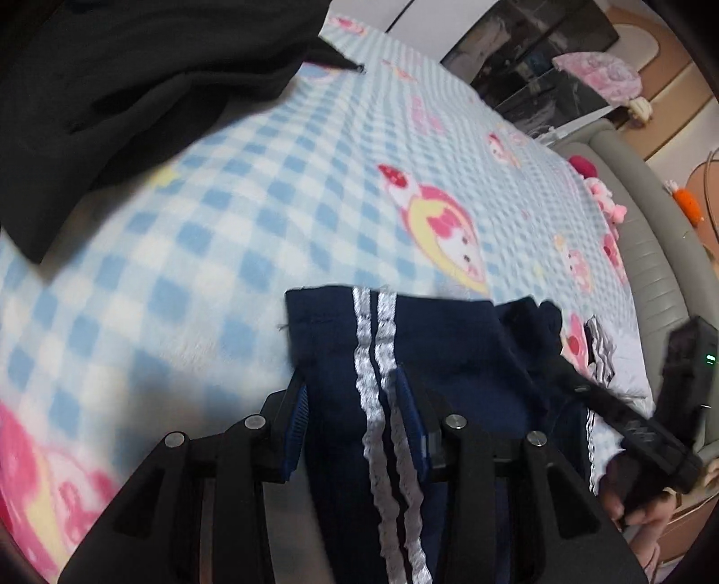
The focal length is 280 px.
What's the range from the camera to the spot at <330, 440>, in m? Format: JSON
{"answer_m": 0.095}
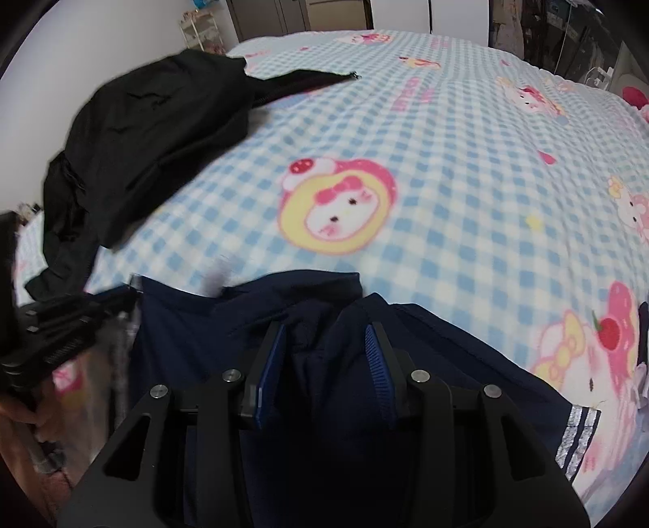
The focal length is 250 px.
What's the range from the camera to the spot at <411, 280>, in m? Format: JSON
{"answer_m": 0.157}
